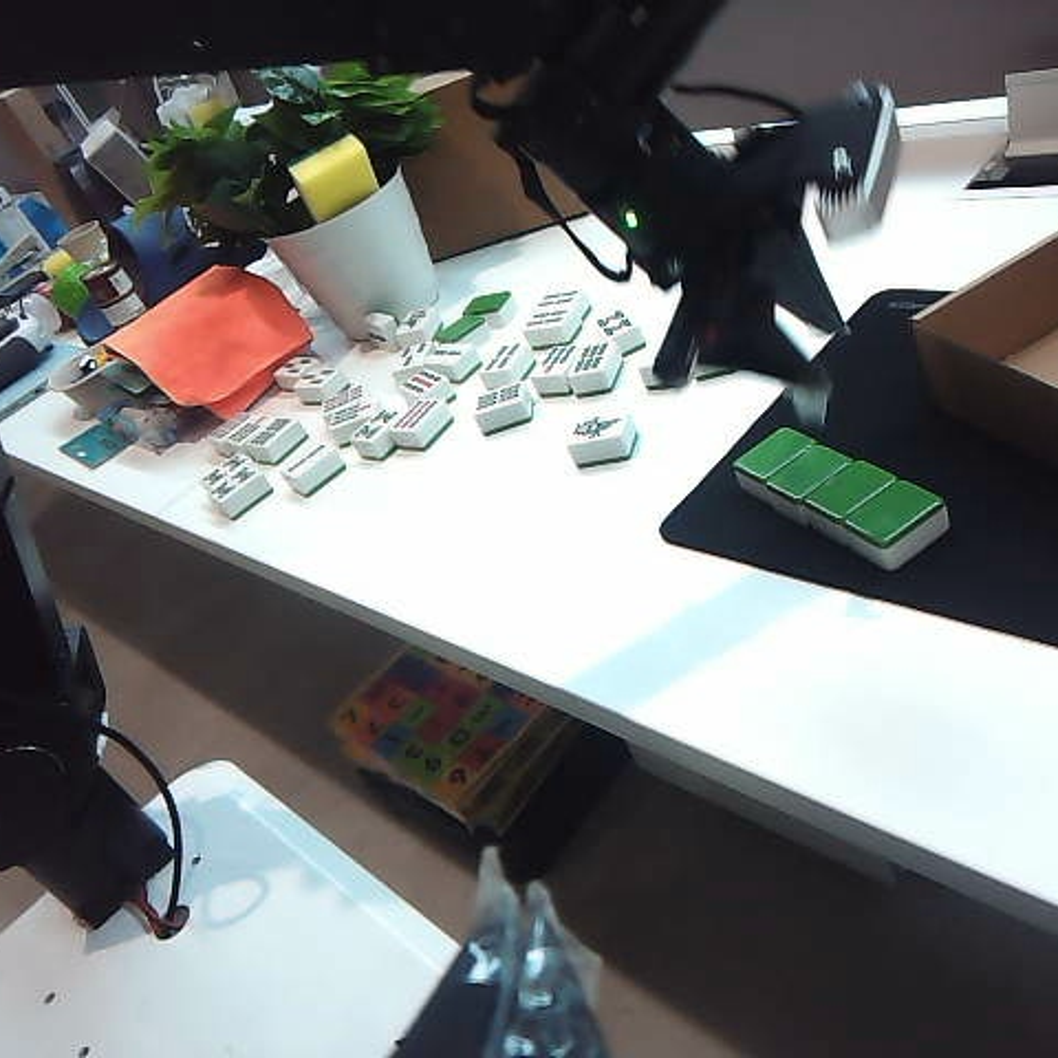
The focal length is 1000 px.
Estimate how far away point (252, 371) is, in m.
1.05
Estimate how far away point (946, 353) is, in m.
0.58
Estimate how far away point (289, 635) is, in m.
2.05
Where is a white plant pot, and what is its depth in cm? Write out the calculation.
Position in the image: (362, 263)
Edge pixels: (309, 292), (422, 234)
Apparent size = sqrt((422 - 309)^2 + (292 - 234)^2) = 127 px
True size: about 13.6 cm
Depth = focal length * true size / apparent size = 1000 * 13.6 / 127 = 107.1 cm
